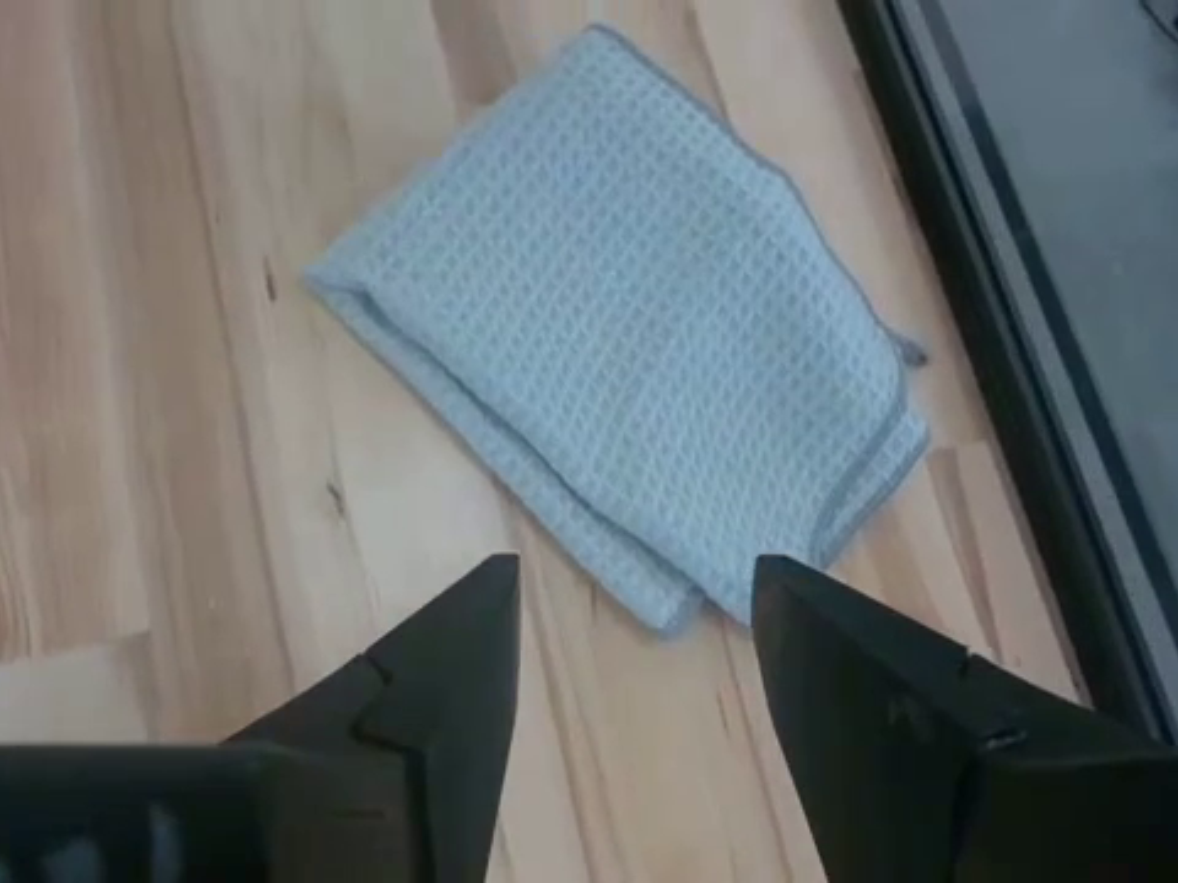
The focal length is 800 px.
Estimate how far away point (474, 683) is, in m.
0.076
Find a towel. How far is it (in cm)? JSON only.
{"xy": [595, 285], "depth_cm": 31.2}
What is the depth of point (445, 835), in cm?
6.7
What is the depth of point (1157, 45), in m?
2.292
